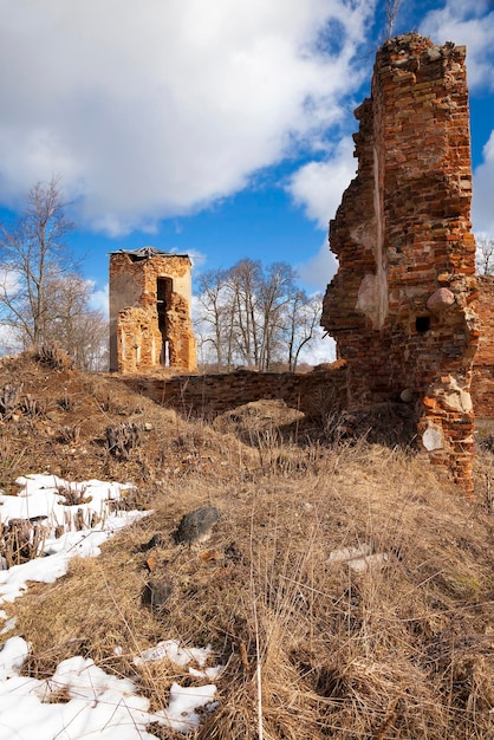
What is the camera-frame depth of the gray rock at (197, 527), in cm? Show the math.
Edge pixels: (174, 536), (220, 516)
Real span across the line of sight ≈ 35.3 cm
Span in the image = √((220 - 174)² + (536 - 516)²) = 50 px
Focal length ≈ 470 px
Depth = focal length × real span / span in the image = 470 × 35.3 / 50 = 331.8 cm
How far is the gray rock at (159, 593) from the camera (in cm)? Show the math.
Edge pixels: (141, 594), (171, 593)
Real span across the line of sight ≈ 17.5 cm
Span in the image = √((171 - 141)² + (594 - 593)²) = 30 px
Depth = focal length × real span / span in the image = 470 × 17.5 / 30 = 274.2 cm
